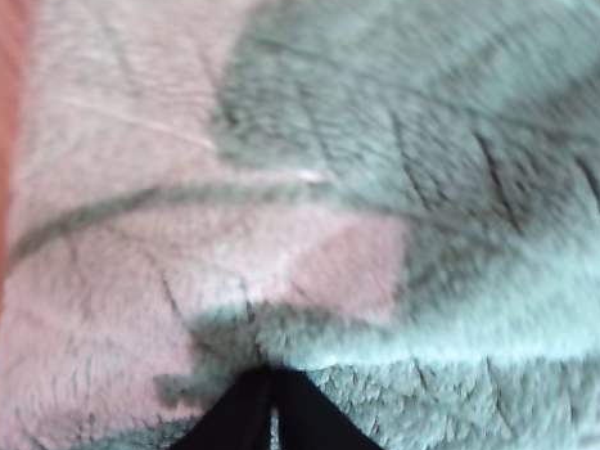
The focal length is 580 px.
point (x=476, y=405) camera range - 0.125 m.
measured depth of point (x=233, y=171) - 0.113 m.
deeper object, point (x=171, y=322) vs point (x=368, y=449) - Point (x=171, y=322).
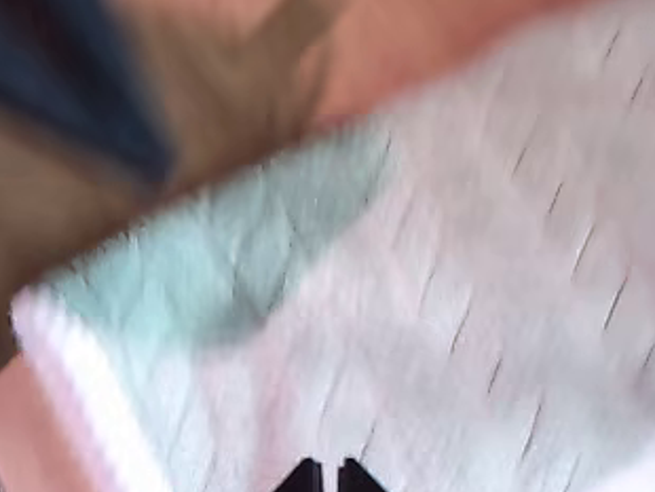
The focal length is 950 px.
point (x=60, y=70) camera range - 0.179 m.
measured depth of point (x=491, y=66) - 0.299 m.
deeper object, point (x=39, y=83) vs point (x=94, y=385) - Point (x=94, y=385).
